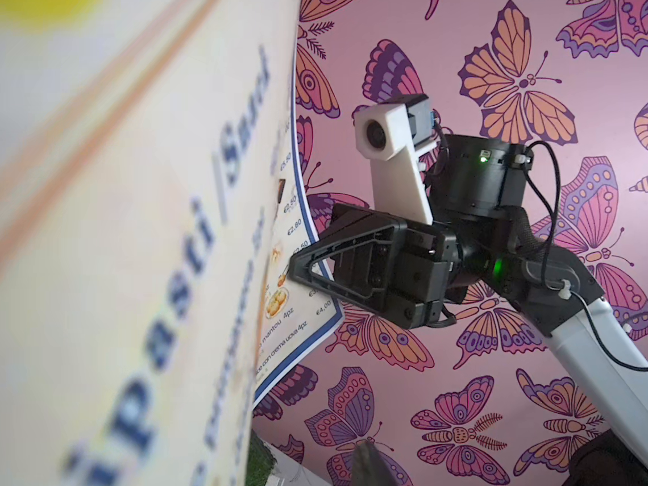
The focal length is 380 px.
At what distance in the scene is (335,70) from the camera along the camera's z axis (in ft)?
2.134

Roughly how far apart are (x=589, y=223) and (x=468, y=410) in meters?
0.369

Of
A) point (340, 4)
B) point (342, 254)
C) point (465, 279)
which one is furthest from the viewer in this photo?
point (340, 4)

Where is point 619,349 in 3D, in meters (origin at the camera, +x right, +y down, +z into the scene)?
(0.245, 0.083, 0.336)

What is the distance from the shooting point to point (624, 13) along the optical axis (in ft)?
1.990

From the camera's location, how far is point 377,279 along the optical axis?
280mm

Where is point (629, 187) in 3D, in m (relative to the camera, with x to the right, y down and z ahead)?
(0.482, -0.083, 0.645)

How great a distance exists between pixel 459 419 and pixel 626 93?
1.889ft

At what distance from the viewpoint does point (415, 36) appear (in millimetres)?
634

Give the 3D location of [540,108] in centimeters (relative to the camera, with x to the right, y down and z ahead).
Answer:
(34.2, -20.1, 63.7)

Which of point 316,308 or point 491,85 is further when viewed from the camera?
point 491,85

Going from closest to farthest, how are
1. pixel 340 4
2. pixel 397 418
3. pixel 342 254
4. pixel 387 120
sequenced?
1. pixel 387 120
2. pixel 342 254
3. pixel 340 4
4. pixel 397 418

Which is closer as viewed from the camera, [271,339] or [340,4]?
[271,339]

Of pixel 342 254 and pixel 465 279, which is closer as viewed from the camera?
pixel 342 254

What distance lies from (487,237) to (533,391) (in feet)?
1.656

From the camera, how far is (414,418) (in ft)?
2.433

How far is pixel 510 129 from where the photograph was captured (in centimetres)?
64.6

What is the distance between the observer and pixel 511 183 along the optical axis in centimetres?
32.9

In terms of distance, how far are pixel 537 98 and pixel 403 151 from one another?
487 millimetres

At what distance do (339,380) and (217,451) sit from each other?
670 mm

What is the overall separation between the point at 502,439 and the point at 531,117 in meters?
0.539

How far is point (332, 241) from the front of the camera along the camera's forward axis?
0.261m

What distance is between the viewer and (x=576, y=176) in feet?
2.130
